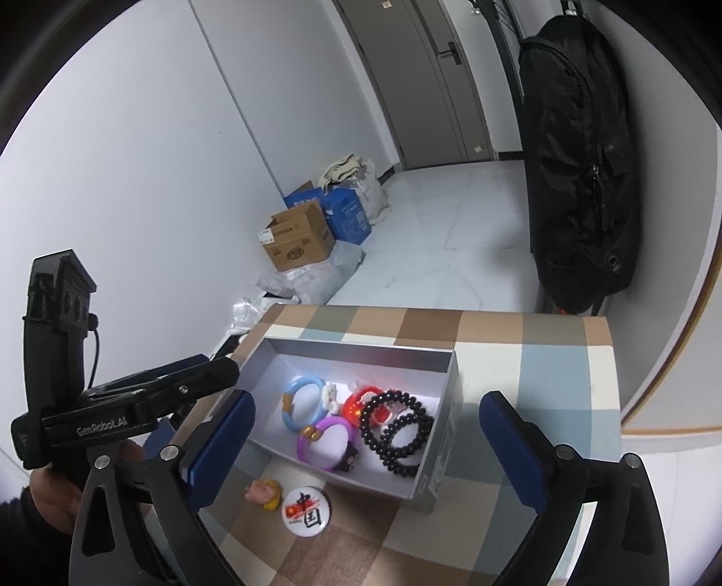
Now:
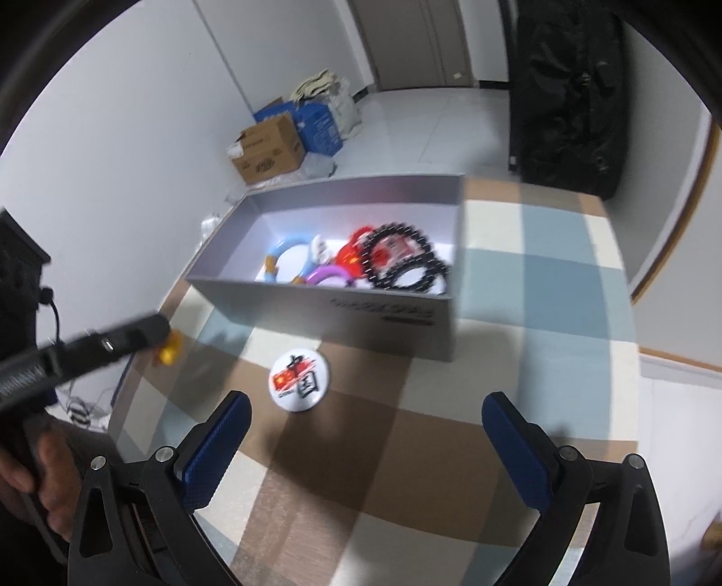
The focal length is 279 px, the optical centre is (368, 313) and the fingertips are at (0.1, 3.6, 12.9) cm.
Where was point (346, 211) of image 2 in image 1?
[353, 367]
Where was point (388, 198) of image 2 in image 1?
[388, 363]
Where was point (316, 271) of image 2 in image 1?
[325, 419]
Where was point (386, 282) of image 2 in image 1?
[380, 445]
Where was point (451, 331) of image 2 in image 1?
[430, 493]
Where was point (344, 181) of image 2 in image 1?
[350, 345]
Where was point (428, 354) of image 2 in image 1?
[412, 507]
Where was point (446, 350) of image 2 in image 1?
[426, 506]
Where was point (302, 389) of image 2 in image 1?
[308, 521]
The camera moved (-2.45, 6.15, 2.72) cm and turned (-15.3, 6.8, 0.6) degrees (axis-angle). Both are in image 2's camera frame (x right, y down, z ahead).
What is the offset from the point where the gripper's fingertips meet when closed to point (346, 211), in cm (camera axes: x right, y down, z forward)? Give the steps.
In image 1: (353, 367)
Lens distortion: too large to triangulate
Depth by eye ≈ 20.4 cm
Right of the camera ≈ -1.7 cm
Down from the camera ≈ -7.9 cm
From the fingertips = (right, down, depth) − fingertips = (-1.7, -7.9, 20.4) − (0.1, 3.6, 12.9) = (-1.8, -11.5, 7.5) cm
Between the fingers? no
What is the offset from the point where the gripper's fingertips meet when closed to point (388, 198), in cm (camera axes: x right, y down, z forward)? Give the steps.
In image 1: (388, 363)
Lens distortion: too large to triangulate
Depth by eye ≈ 18.2 cm
Right of the camera ≈ 1.4 cm
Down from the camera ≈ -8.0 cm
From the fingertips = (right, down, depth) − fingertips = (1.4, -8.0, 18.2) − (0.1, 3.6, 12.9) = (1.3, -11.6, 5.3) cm
Between the fingers? no
